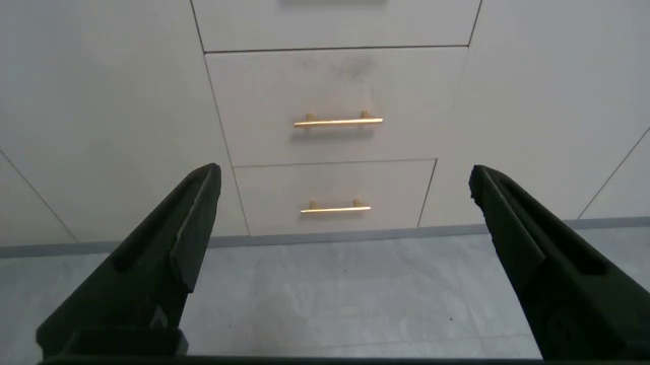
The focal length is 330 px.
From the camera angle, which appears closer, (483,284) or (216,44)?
(216,44)

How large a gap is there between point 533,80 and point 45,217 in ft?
3.283

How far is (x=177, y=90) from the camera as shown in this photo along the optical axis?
0.516m

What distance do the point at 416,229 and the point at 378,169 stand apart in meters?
0.248

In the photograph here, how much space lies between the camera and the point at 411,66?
517 millimetres

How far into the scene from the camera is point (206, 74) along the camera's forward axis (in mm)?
501

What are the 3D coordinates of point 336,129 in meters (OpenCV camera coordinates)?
(0.024, -0.094, 0.595)

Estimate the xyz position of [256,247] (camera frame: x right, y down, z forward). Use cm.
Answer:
(-16.3, 16.2, 81.7)

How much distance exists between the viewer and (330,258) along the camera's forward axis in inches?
31.37

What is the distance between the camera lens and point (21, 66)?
0.476 m

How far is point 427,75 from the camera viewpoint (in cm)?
52.9

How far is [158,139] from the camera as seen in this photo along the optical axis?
58.3 centimetres

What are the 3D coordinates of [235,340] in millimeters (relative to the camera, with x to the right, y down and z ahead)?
(-179, 323, 676)

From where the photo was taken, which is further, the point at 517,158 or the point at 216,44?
the point at 517,158

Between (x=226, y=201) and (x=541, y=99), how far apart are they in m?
0.630

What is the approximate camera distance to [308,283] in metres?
0.761

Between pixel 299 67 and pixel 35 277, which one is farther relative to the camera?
pixel 35 277

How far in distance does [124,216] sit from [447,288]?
738 mm

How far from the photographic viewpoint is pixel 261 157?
24.64 inches

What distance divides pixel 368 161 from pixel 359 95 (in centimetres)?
15.1

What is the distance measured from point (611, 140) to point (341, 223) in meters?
0.586
